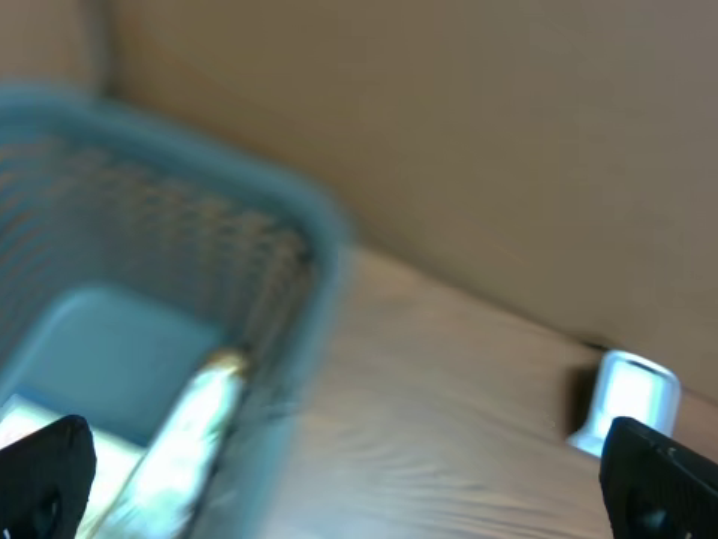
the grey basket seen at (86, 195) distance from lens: 41.3 centimetres
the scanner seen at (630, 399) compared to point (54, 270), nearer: Point (54, 270)
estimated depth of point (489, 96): 50.1 centimetres
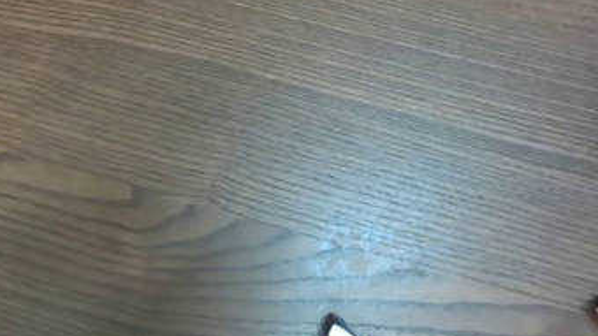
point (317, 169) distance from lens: 36.5 centimetres
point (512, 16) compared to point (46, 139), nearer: Point (46, 139)
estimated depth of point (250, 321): 34.6 centimetres
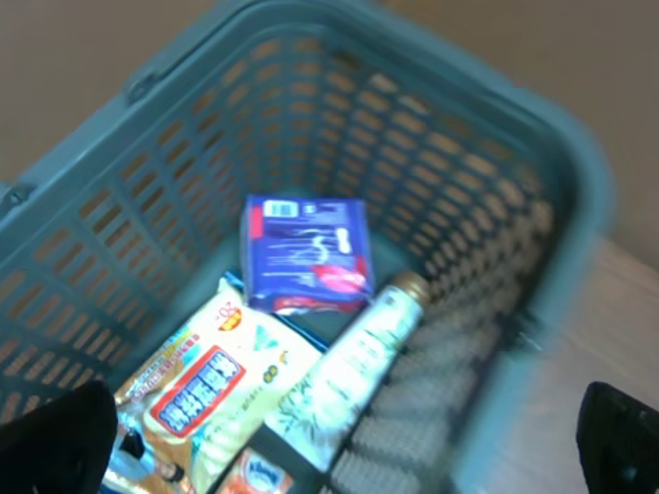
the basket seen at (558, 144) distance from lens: 30.9 centimetres
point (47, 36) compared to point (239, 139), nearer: Point (47, 36)
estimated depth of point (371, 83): 37.1 centimetres
